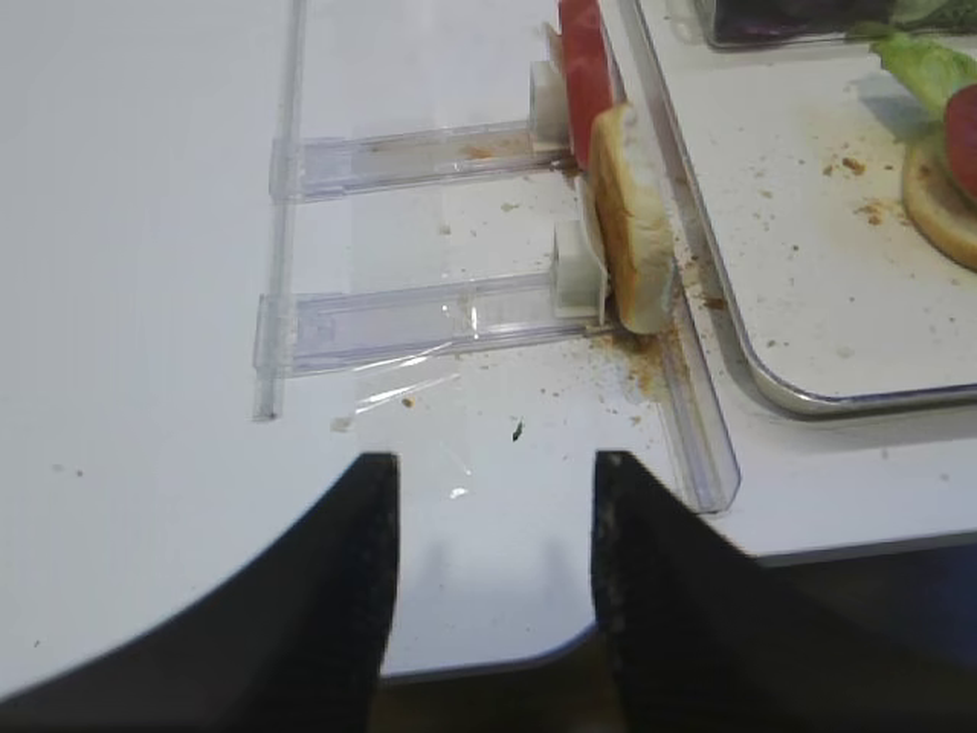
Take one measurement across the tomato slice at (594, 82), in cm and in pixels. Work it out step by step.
True size ≈ 1.9 cm
Opposite edges: (567, 86), (611, 80)
Apparent size = sqrt((611 - 567)^2 + (86 - 80)^2) = 44 px
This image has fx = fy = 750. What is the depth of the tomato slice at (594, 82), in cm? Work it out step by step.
Distance from the camera = focal length * true size / apparent size = 750 * 1.9 / 44 = 32.4 cm
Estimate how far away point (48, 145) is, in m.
0.411
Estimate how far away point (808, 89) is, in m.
0.394
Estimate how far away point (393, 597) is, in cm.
11.5
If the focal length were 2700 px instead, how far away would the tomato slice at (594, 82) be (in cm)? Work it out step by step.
Distance from the camera = focal length * true size / apparent size = 2700 * 1.9 / 44 = 116.6 cm
